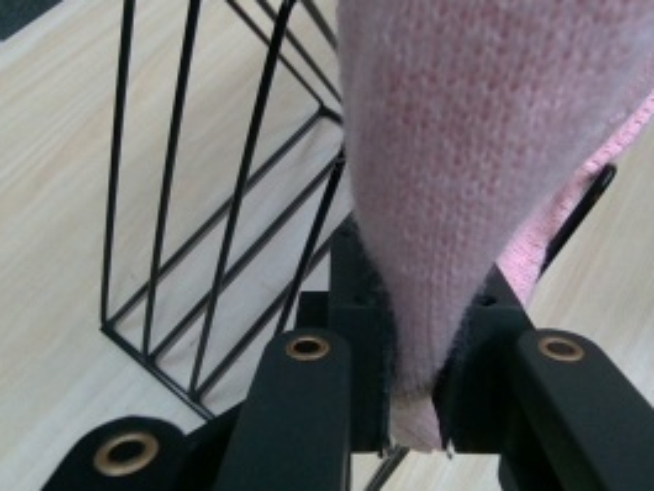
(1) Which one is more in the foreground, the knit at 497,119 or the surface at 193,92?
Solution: the knit at 497,119
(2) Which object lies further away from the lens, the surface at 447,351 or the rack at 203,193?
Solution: the rack at 203,193
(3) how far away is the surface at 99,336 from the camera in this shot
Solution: 11.3 inches
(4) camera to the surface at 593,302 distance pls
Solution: 11.8 inches
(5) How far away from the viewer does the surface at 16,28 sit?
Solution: 53.3 inches
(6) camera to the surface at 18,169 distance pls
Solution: 13.2 inches
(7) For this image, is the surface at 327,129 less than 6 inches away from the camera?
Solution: nope
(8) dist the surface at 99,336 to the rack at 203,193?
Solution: 3.9 inches
